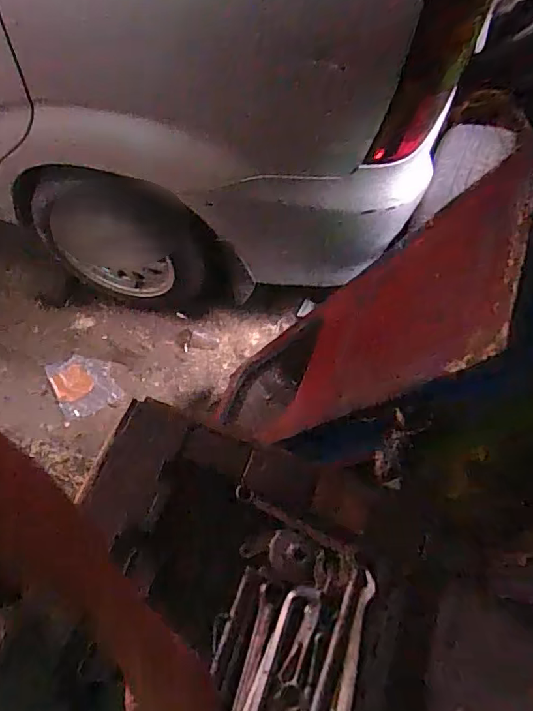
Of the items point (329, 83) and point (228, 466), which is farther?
point (329, 83)

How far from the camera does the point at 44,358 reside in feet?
5.244

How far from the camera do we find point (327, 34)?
3.017ft

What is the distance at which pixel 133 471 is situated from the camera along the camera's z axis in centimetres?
70.8

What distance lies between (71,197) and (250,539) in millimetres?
1067

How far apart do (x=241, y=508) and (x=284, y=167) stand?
2.438ft

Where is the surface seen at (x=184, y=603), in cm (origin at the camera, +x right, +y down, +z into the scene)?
(-11.7, 31.6, 67.1)

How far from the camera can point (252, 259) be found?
142.5 cm

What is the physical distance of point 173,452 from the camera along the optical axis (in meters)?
0.727

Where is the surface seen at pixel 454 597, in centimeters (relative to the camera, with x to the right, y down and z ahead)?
(19.9, 27.5, 66.9)

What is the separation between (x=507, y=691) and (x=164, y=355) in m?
1.234

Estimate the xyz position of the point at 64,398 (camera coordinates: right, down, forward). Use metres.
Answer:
(-0.648, 0.129, 1.518)

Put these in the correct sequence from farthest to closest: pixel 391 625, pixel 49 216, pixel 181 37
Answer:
pixel 49 216 → pixel 181 37 → pixel 391 625

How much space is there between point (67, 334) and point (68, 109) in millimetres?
759

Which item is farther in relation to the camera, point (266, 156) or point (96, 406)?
point (96, 406)

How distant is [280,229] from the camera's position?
51.30 inches

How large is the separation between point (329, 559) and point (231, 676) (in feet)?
0.601

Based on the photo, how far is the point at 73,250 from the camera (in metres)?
1.526

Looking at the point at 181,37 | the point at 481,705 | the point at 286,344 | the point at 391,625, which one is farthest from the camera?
the point at 286,344

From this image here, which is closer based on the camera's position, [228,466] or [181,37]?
[228,466]

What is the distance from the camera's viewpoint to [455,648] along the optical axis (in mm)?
647

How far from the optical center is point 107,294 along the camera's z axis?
1.675 meters

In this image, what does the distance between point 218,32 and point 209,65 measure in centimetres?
6.1
